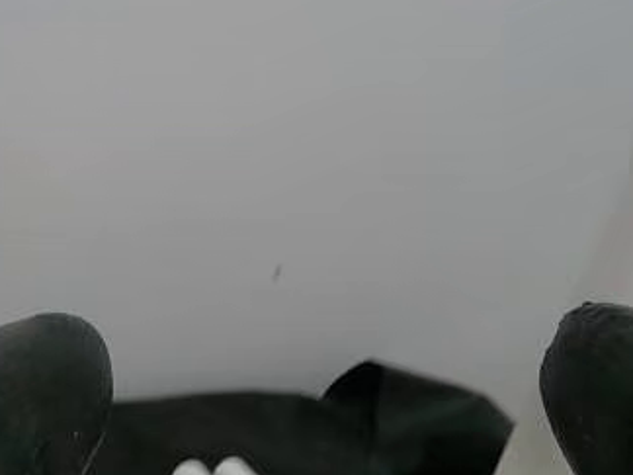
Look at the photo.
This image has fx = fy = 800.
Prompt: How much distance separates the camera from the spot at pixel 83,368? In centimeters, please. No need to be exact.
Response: Around 9 cm.

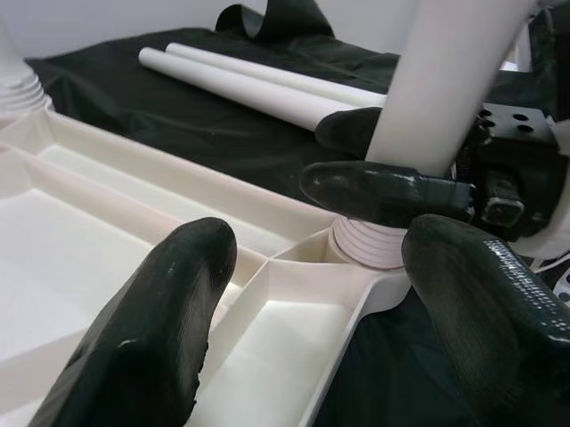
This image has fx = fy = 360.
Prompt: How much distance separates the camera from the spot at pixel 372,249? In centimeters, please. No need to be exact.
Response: Around 19 cm.

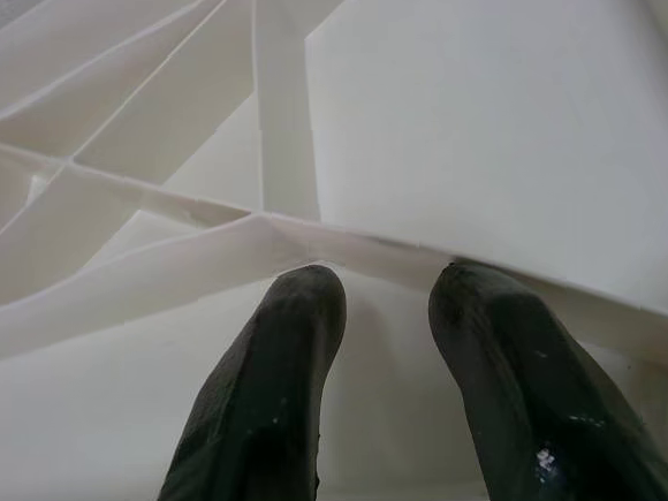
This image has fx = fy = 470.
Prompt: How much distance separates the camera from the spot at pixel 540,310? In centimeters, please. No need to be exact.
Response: Around 7 cm.

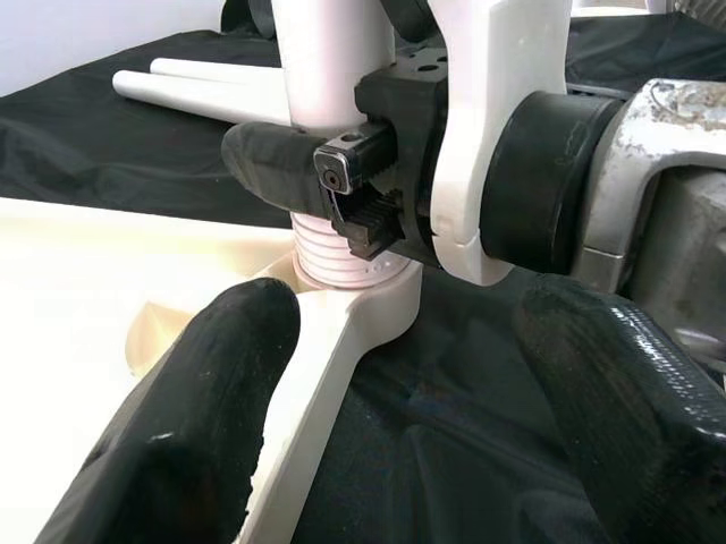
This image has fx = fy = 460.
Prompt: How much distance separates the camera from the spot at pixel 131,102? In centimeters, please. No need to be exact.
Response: Around 50 cm.

